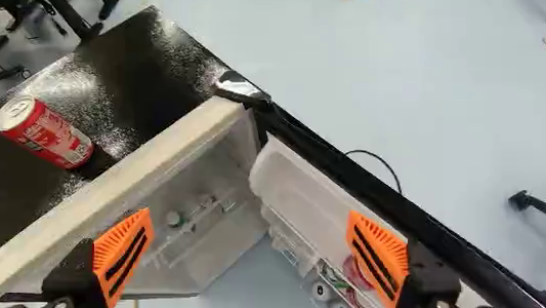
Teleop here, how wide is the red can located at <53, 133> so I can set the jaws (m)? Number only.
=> 0.060
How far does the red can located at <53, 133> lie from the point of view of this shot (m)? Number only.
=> 0.313
